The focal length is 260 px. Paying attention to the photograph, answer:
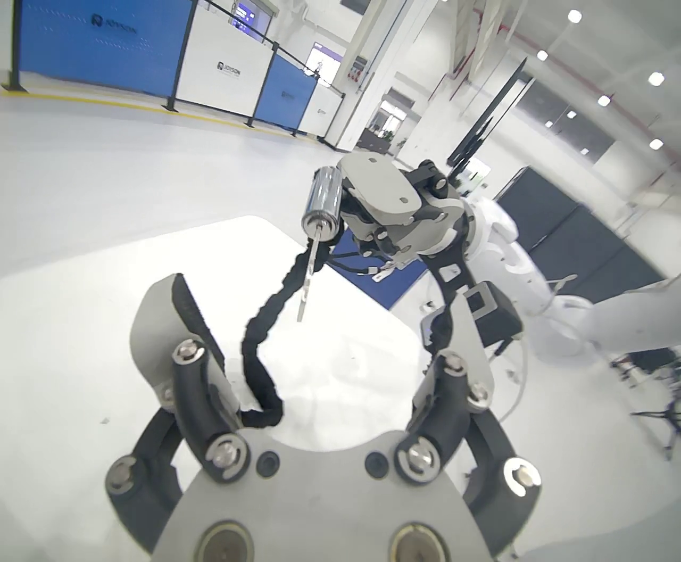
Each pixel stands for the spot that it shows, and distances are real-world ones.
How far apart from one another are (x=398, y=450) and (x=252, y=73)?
433.0 centimetres

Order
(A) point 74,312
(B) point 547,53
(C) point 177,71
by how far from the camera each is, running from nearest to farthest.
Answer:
(A) point 74,312 < (C) point 177,71 < (B) point 547,53

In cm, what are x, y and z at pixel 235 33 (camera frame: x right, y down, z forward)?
(-101.1, -284.3, 268.9)

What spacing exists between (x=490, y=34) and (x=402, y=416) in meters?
6.550

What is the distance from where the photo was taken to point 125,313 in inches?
13.71

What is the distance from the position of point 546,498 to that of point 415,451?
7.324 ft

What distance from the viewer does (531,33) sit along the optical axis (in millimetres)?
3950

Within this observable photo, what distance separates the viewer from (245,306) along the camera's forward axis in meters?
0.470

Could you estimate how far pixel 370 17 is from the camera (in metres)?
3.542

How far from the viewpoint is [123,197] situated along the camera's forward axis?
4.759 ft

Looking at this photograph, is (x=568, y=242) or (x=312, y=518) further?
(x=568, y=242)

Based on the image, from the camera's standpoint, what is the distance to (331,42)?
14.158 feet

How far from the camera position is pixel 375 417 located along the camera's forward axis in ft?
1.406

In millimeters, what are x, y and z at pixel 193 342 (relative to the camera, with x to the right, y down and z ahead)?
(-42, 18, 80)

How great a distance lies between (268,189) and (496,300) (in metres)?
2.666

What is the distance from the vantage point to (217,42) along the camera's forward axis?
261.8 cm

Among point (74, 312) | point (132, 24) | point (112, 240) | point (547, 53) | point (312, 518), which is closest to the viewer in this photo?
point (312, 518)

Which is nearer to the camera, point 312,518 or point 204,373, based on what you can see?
point 312,518

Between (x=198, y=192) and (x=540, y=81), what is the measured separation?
6.156m

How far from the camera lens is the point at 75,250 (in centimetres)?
105.8

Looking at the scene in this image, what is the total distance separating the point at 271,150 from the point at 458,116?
424.6cm

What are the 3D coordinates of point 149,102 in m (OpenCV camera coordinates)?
(-1.993, -2.069, 2.726)

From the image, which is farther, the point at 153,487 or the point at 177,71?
the point at 177,71
